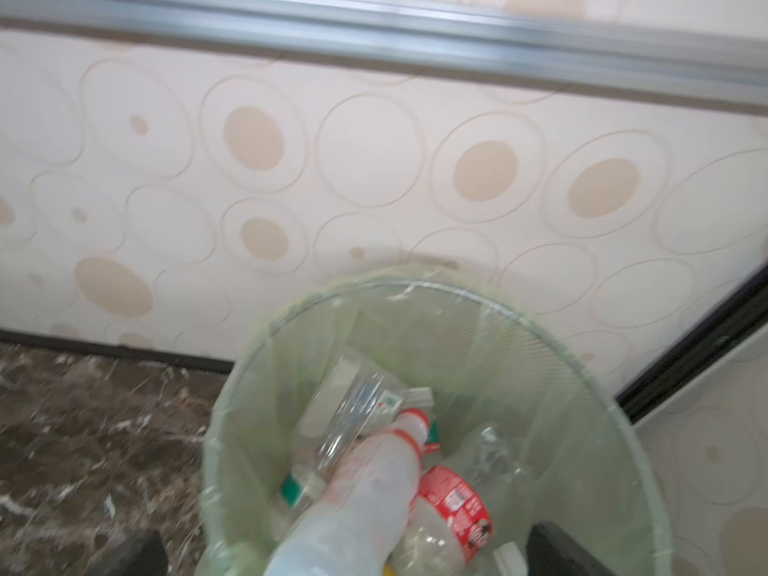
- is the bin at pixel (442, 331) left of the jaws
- No
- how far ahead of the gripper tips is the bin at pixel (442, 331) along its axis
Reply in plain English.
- The gripper's remaining advance to be level with the bin at pixel (442, 331) is 22.4 centimetres.
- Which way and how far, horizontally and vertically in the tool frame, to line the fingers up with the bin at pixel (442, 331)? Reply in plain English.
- To line the gripper up with the bin at pixel (442, 331) in its own frame, it should move 8.5 centimetres to the right and 5.9 centimetres down.
